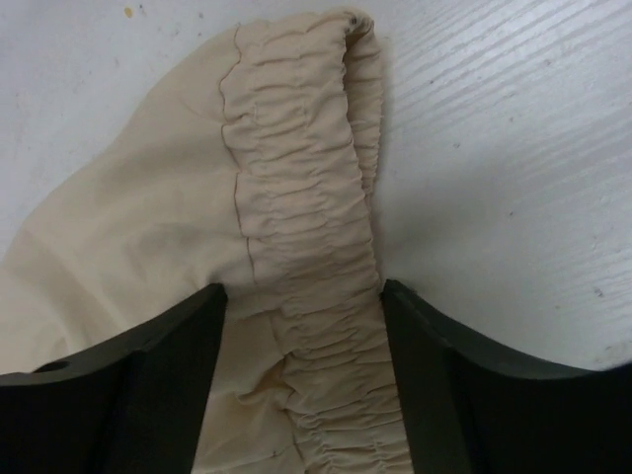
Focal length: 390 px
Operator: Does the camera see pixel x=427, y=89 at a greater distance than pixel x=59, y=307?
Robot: No
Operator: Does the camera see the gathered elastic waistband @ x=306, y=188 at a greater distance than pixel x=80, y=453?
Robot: Yes
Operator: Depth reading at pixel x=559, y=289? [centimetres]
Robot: 13.1
